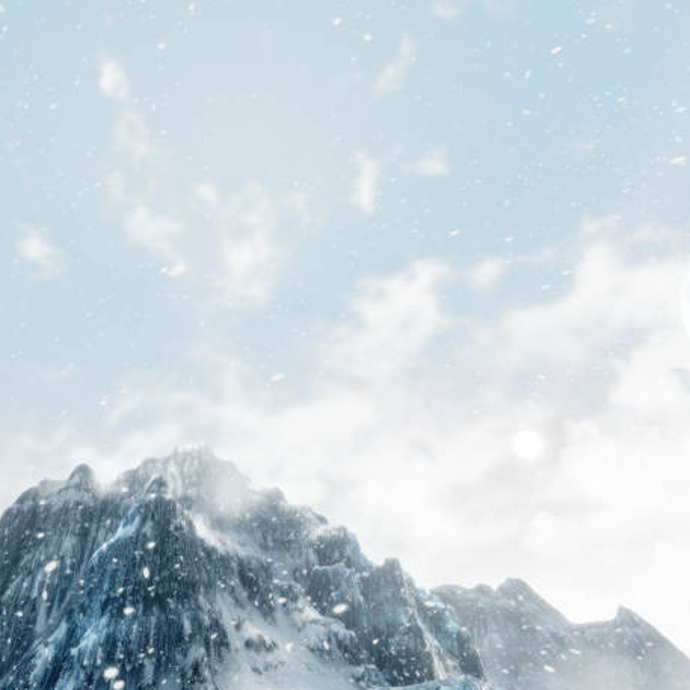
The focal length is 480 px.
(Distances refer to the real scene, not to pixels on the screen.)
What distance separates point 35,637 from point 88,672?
35.6 ft

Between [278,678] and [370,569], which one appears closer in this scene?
[278,678]

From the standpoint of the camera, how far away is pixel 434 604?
130ft

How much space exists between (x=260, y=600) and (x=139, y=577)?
924 cm

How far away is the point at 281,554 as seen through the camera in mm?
43418

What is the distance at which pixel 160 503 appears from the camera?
32.7 metres

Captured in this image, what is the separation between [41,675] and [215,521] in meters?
19.1

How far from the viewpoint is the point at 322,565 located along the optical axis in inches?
1626

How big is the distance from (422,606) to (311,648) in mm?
11568

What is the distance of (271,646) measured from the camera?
96.0 ft

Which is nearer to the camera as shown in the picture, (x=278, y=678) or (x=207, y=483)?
(x=278, y=678)

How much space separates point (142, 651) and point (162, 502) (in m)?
9.69

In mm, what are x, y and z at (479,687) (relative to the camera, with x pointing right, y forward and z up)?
(5210, 20886, -14224)

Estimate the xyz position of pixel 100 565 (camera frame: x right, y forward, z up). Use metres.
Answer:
(-15.01, 28.62, -13.96)

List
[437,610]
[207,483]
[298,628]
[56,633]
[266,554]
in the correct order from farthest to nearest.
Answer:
[207,483]
[266,554]
[437,610]
[298,628]
[56,633]

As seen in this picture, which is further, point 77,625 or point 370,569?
point 370,569

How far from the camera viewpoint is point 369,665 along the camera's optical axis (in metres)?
29.6

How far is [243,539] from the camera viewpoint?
4292 centimetres

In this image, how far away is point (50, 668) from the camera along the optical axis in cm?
2378

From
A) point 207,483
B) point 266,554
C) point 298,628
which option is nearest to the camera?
point 298,628

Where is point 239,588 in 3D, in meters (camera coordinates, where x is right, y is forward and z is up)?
(-7.77, 34.55, -17.91)

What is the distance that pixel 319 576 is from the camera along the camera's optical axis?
3910 cm

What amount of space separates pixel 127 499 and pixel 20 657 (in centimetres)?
1471
